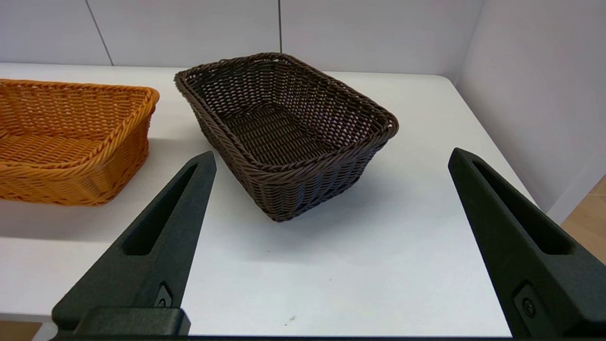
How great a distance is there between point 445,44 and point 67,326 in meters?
0.710

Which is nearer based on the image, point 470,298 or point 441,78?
point 470,298

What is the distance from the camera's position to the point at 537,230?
0.276ft

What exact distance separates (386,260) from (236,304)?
147 millimetres

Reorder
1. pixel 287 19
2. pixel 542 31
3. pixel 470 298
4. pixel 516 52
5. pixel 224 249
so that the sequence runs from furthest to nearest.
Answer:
1. pixel 287 19
2. pixel 516 52
3. pixel 542 31
4. pixel 224 249
5. pixel 470 298

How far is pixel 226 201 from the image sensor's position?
36.4 centimetres

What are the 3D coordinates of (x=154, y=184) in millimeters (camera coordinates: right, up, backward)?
(-191, -15, -388)

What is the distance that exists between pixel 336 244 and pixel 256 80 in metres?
0.319

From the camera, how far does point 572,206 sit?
0.341 m

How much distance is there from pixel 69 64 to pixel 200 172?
2.697 feet

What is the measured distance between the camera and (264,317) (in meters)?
0.258

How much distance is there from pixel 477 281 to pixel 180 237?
290 mm

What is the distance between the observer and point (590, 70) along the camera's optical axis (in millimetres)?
331

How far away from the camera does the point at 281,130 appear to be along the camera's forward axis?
470 mm

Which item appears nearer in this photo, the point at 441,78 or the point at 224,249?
the point at 224,249

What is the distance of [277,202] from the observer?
308 millimetres

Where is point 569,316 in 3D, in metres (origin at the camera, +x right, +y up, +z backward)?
(0.055, -0.030, -0.064)

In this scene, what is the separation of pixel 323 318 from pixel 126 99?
1.264ft

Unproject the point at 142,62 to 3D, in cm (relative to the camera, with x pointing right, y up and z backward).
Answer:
(-36.4, 24.9, -68.5)

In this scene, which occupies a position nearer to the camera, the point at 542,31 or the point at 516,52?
the point at 542,31

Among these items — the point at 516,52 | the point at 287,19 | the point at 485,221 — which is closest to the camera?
the point at 485,221

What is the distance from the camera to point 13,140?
1.473 ft

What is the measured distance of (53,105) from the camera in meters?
0.437
